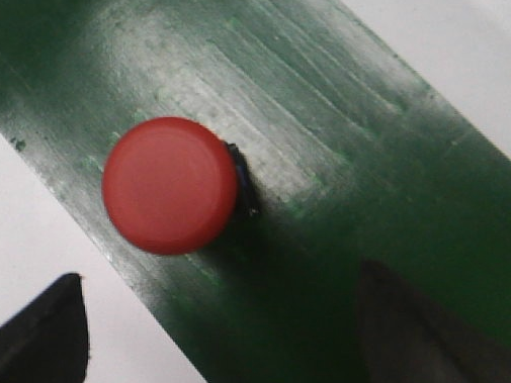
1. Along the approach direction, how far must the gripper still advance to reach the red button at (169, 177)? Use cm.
2 cm.
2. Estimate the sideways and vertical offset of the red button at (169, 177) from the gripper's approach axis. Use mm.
15 mm left and 24 mm up.
